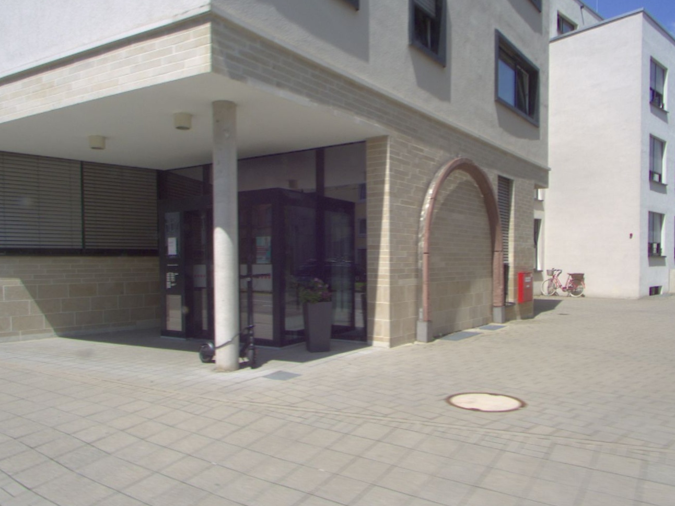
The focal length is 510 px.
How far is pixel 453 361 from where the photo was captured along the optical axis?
7035 millimetres

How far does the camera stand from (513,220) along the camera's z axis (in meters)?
12.8

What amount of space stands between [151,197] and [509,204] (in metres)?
8.49

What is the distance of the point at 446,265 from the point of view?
9.86 m

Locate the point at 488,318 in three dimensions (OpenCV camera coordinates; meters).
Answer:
(3.39, 1.42, 11.42)

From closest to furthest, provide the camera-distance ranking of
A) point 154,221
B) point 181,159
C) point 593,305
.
point 181,159
point 154,221
point 593,305

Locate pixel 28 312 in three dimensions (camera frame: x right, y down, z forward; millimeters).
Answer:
(-5766, 1071, 9606)

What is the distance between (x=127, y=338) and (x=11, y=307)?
223 centimetres

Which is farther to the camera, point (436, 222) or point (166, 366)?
point (436, 222)

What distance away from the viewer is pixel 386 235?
830 cm

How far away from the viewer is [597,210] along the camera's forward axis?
2127 cm

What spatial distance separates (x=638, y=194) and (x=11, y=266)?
20913 millimetres

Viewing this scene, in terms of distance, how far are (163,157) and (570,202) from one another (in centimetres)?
1802

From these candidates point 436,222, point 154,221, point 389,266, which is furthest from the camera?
point 154,221

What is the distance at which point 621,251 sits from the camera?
67.4 feet

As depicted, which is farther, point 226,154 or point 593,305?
point 593,305

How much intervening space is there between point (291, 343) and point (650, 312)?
12213 millimetres

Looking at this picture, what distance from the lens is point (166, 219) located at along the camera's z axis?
31.5ft

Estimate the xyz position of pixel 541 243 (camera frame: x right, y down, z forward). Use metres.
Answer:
(9.07, -0.42, 22.75)

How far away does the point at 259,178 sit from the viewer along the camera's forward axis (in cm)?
1253

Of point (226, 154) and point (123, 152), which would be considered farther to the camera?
point (123, 152)

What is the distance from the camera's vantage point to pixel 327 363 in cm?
694

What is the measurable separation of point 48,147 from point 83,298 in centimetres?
285
